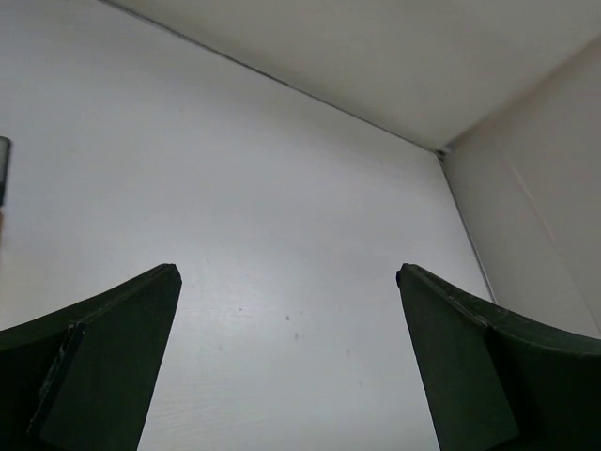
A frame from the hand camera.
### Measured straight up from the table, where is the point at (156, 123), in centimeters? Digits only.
0.0

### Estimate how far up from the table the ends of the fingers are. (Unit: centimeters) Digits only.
29.5

